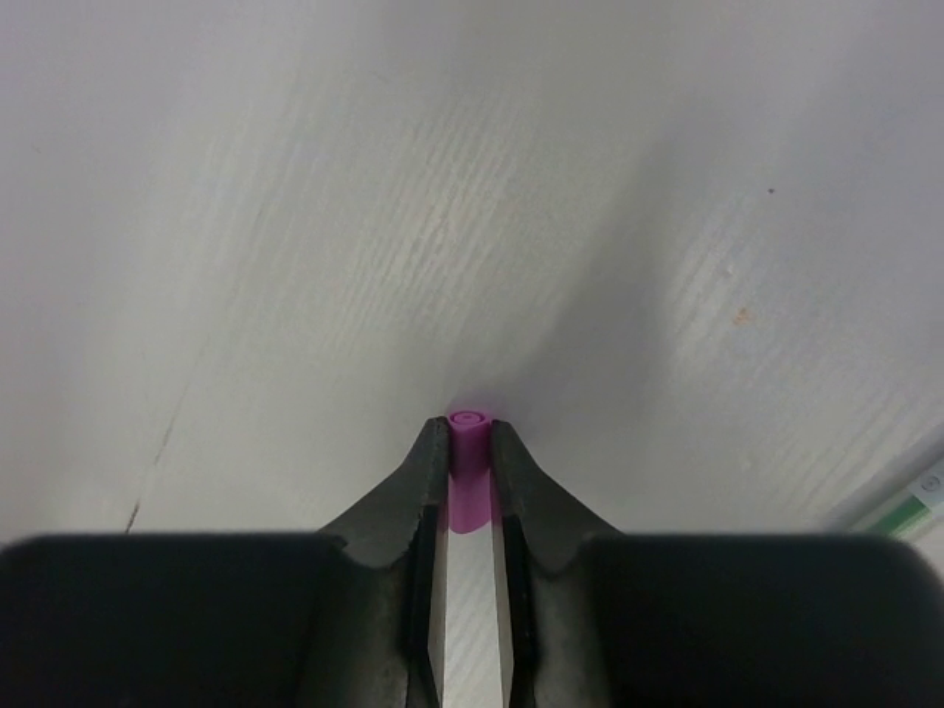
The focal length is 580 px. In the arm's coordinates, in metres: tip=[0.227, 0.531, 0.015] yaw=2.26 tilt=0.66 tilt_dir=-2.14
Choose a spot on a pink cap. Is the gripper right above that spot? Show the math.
Pink cap: at (469, 490)
Where the gripper would land: (471, 435)
Error right in the image ≈ 0.003 m
Error up in the image ≈ -0.010 m
Image right, in the arm's axes = (cos(yaw), sin(yaw)) = (cos(2.26), sin(2.26)) = (-0.636, 0.772)
Image up, in the arm's axes = (-sin(yaw), cos(yaw)) = (-0.772, -0.636)
Move = error right × image right + error up × image up = 0.003 × (-0.636, 0.772) + (-0.010) × (-0.772, -0.636) = (0.006, 0.009) m
Goal = tip + move = (0.227, 0.531) + (0.006, 0.009) = (0.233, 0.540) m
Distance to move = √(0.006² + 0.009²) = 0.011 m
Lined up (within 0.02 m)? 0.011 < 0.02, so yes
